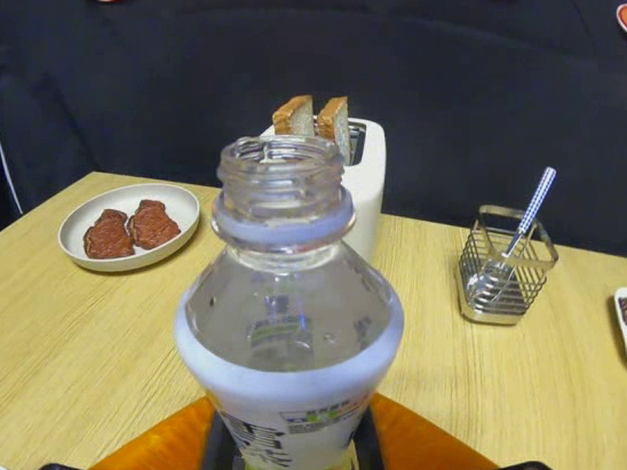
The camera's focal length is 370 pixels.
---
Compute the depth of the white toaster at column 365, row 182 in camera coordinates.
25.6 cm
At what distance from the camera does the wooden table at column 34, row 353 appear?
27.2 cm
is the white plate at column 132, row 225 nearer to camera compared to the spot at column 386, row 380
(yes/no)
No
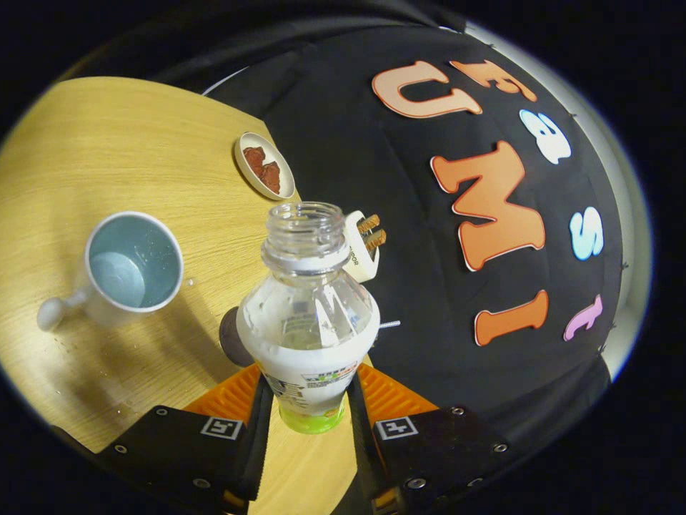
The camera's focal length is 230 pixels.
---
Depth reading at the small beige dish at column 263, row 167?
52.1 cm
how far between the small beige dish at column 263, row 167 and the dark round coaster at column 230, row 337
46.2 cm
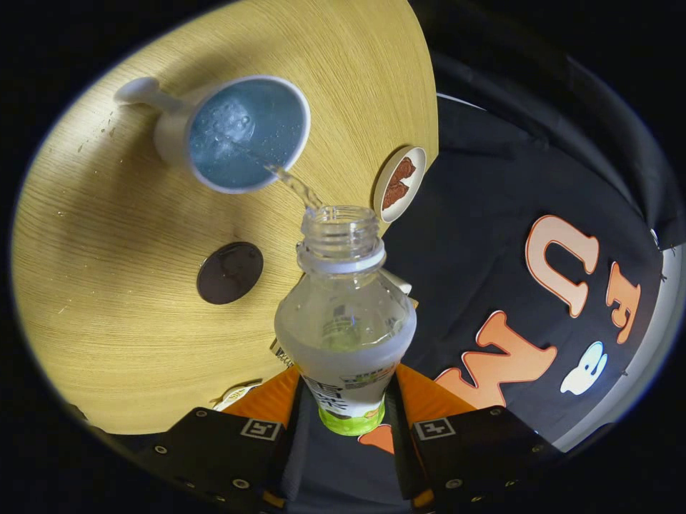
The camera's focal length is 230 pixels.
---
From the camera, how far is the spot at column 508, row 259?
53.1 cm
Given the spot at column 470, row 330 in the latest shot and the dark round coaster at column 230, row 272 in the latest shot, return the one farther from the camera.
The spot at column 470, row 330 in the latest shot
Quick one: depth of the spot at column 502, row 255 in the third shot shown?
54.2 cm
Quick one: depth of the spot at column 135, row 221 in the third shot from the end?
45.1 cm
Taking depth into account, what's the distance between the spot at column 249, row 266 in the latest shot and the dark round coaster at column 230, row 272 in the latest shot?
3.3 cm
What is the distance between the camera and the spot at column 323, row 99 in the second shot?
59.6 cm
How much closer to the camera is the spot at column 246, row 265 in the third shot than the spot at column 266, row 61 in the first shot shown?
15.2 cm
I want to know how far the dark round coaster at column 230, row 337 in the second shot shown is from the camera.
26.7 cm
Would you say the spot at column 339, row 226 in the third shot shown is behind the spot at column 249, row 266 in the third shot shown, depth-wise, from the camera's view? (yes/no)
No
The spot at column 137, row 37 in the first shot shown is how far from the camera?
50.2 cm
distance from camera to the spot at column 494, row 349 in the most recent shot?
46.6 cm
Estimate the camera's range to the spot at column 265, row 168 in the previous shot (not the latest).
51.9 cm
